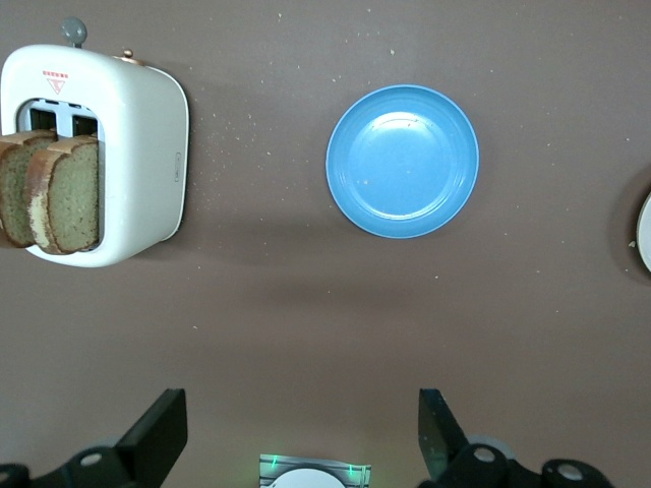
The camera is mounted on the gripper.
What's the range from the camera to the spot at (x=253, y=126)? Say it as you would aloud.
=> Fifty-three centimetres
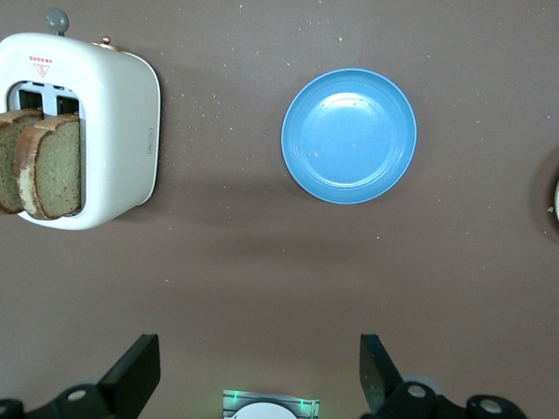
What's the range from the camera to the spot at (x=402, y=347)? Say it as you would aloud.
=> Sixty-three centimetres
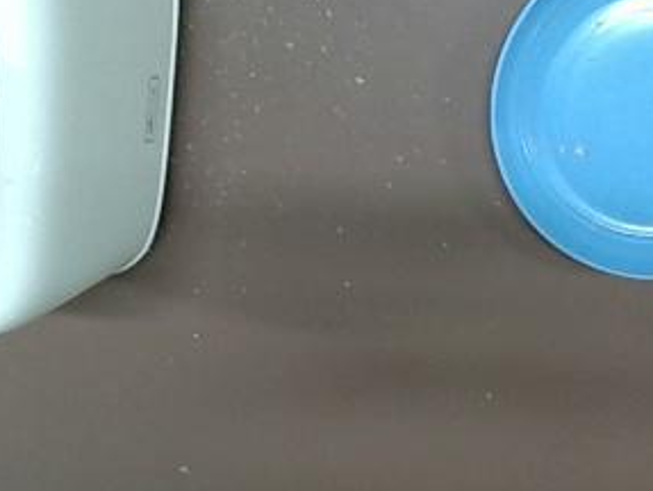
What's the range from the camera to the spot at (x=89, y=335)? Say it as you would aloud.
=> Sixty-two centimetres
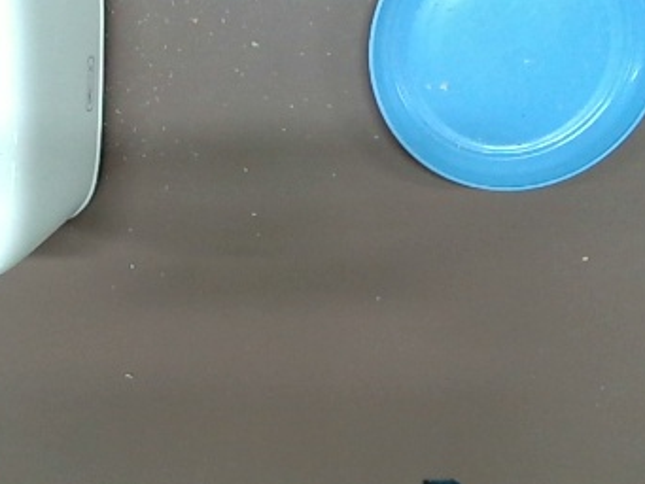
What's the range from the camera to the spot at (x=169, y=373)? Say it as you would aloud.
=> Sixty-one centimetres
